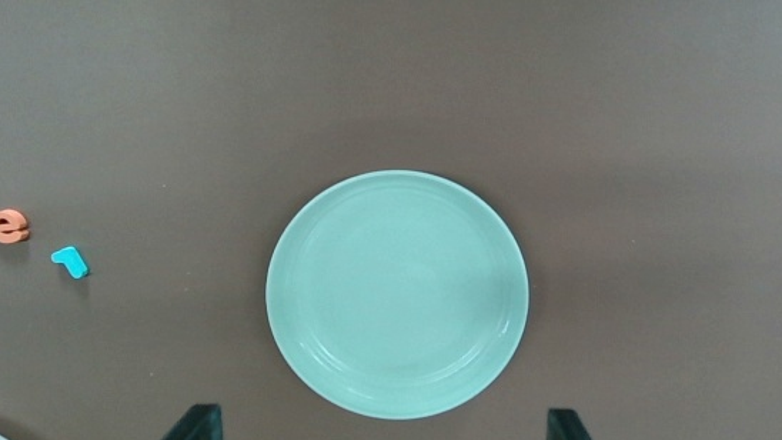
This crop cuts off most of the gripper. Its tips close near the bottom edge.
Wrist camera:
the green plate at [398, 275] offset from the jaw tips along pointing direction - 274 mm
